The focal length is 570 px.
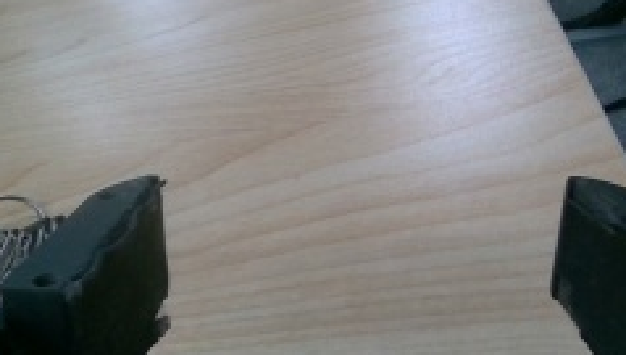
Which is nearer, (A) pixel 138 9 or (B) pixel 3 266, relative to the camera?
(B) pixel 3 266

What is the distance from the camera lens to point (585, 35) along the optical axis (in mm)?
1269

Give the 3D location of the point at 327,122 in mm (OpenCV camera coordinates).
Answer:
(5, -19, 198)

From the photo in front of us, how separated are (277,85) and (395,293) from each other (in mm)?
107

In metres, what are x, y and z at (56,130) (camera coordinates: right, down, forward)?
(-0.104, -0.019, 0.233)

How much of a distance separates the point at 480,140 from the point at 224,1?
16.4 centimetres

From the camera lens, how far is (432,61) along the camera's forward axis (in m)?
0.21

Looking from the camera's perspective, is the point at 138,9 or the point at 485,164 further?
the point at 138,9

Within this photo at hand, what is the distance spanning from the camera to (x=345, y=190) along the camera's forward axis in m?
0.17

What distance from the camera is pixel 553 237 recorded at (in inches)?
5.65

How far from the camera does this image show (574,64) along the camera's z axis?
0.19 metres

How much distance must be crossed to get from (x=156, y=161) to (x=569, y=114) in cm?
13.7

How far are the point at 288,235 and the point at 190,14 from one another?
163mm

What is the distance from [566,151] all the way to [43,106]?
210 millimetres

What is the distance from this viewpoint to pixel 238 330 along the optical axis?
145mm

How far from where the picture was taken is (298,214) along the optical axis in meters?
0.17

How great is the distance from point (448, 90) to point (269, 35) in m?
0.09

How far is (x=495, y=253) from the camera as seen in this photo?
0.473 ft

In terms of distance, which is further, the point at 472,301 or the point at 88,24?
the point at 88,24

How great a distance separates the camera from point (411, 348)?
0.13 m

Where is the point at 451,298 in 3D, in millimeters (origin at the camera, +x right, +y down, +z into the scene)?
(33, 29, 138)

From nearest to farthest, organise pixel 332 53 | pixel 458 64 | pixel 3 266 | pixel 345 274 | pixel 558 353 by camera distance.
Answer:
1. pixel 558 353
2. pixel 345 274
3. pixel 3 266
4. pixel 458 64
5. pixel 332 53

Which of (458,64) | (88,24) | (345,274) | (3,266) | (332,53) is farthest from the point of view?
(88,24)
